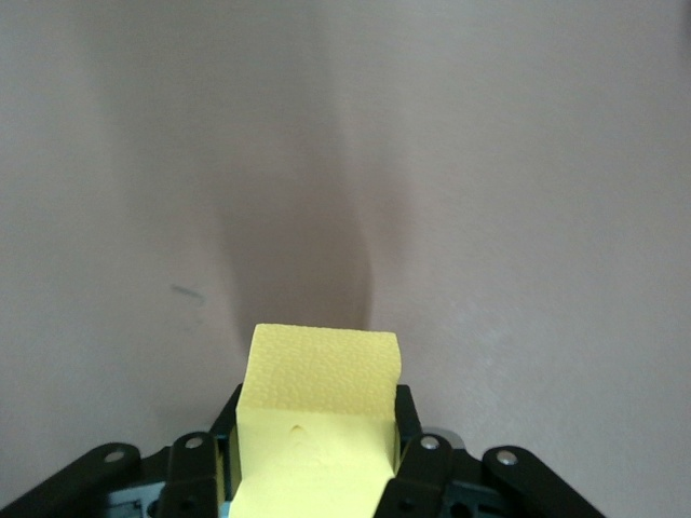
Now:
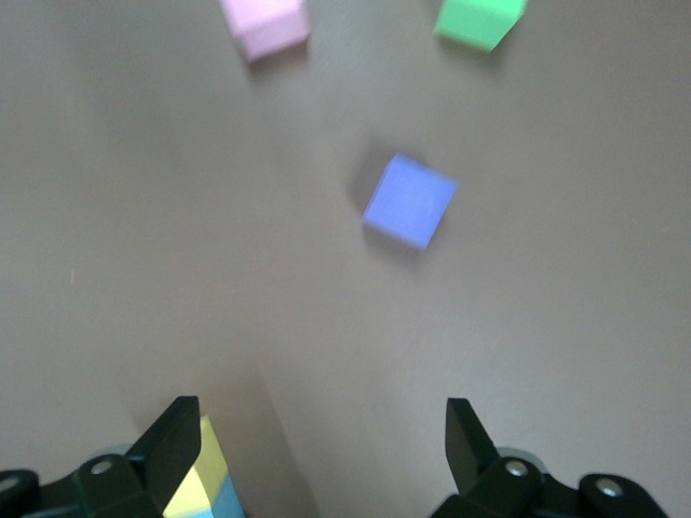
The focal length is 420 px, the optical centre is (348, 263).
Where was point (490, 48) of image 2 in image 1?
out of view
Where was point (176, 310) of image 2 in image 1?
[231, 114]
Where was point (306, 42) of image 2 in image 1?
out of view
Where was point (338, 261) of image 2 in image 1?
[602, 64]
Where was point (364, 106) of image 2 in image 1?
out of view
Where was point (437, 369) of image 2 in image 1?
out of view
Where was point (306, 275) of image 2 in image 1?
[520, 85]
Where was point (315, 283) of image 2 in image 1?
[537, 106]
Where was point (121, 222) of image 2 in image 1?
out of view
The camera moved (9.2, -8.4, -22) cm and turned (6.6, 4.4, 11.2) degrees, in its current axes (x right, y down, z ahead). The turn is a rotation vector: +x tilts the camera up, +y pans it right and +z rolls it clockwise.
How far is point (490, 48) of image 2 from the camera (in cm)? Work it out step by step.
Same point in image 1: out of view, so can't triangulate
Estimated depth ≈ 39.9 cm
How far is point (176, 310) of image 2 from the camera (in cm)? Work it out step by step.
Same point in image 1: (231, 114)
Lens distortion: small
Without the rotation = (231, 114) rotated by (-6.6, -4.4, -11.2) degrees = (178, 191)
Parallax in y = 191 − 310 = -119 px
Pixels from centre = 191 − 263 = -72 px
Depth = (focal length × move down − pixels from centre × move ahead) ÷ parallax = (420 × (-8.4) − (-72) × (-22)) ÷ (-119) = (-3528 − 1584) ÷ (-119) = -5112 ÷ (-119) = 43.0 cm
